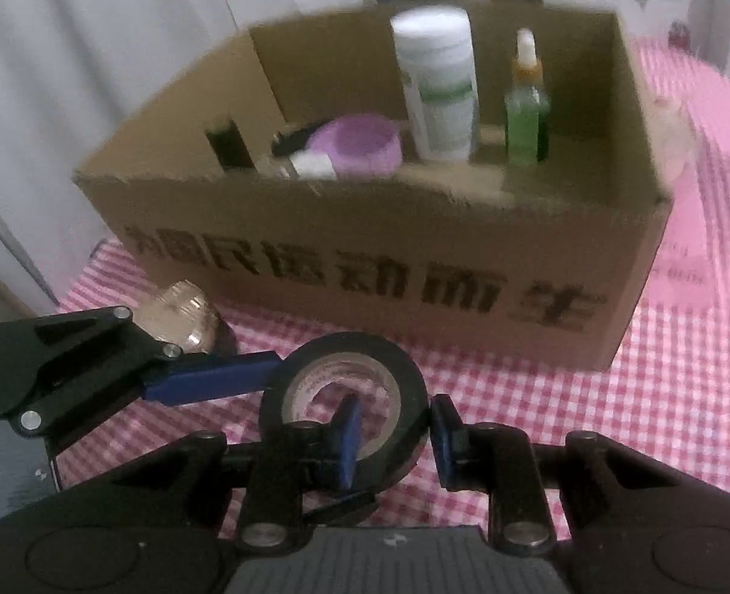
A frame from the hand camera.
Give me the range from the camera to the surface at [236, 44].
32.9 centimetres.
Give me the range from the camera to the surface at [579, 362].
19.2 centimetres.
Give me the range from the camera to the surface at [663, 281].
21.7 centimetres.
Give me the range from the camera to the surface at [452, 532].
5.8 centimetres.
